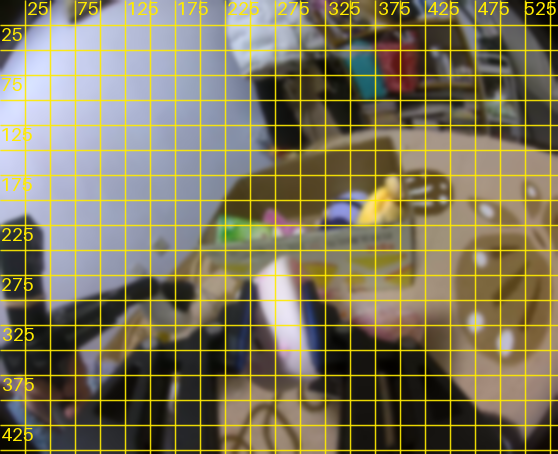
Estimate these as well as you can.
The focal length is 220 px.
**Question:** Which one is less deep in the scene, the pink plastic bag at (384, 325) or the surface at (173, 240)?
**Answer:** the pink plastic bag at (384, 325)

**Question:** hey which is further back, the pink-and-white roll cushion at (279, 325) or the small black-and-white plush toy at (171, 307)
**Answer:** the small black-and-white plush toy

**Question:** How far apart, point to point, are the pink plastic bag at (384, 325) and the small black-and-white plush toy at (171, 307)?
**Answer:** roughly 20.6cm

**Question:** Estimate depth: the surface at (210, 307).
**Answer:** roughly 32.4cm

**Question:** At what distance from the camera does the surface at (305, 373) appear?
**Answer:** roughly 8.9cm

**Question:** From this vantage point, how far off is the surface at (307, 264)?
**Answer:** roughly 21.6cm

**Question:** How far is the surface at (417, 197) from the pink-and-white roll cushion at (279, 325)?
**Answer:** roughly 29.2cm

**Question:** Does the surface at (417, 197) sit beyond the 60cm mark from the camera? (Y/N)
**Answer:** N

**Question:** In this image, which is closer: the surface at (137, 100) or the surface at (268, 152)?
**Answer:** the surface at (137, 100)

